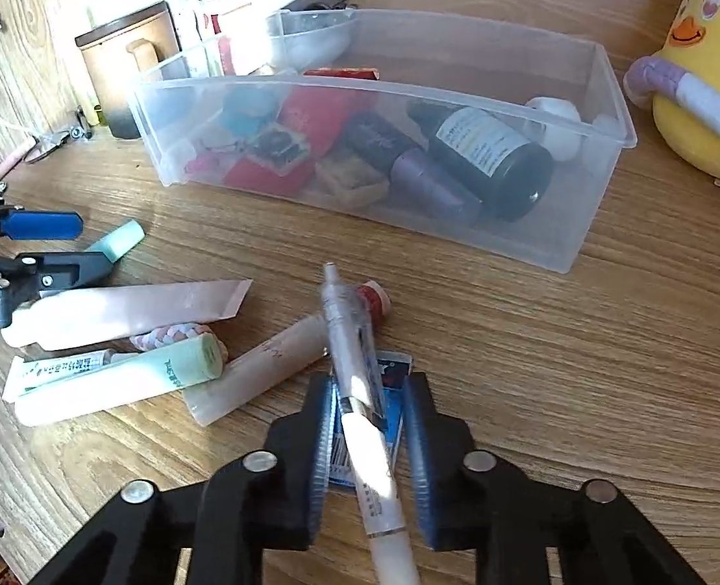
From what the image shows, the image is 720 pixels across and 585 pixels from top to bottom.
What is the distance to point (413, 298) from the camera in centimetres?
16.5

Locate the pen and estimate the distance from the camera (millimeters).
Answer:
(368, 427), 105 millimeters

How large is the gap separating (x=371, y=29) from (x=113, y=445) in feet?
1.000

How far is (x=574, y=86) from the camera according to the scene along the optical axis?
221mm

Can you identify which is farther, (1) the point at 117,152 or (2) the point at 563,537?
(1) the point at 117,152

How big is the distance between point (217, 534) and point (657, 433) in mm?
147

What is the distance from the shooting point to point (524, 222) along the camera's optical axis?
0.156 meters

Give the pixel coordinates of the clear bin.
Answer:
(599, 193)

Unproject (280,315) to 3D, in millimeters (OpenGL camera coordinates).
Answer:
(-33, -9, -165)

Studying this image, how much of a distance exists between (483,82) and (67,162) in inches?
15.20

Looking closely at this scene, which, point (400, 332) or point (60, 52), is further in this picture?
point (60, 52)

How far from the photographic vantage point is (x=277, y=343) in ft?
0.465

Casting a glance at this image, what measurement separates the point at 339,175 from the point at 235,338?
8.7cm

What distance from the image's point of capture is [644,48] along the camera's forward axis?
0.253 metres

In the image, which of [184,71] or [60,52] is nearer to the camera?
[184,71]

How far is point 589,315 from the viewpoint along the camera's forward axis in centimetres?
15.0

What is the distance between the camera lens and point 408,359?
14.2cm

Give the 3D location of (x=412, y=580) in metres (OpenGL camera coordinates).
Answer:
(0.013, -0.072, -0.081)

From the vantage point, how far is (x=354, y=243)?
18.9cm
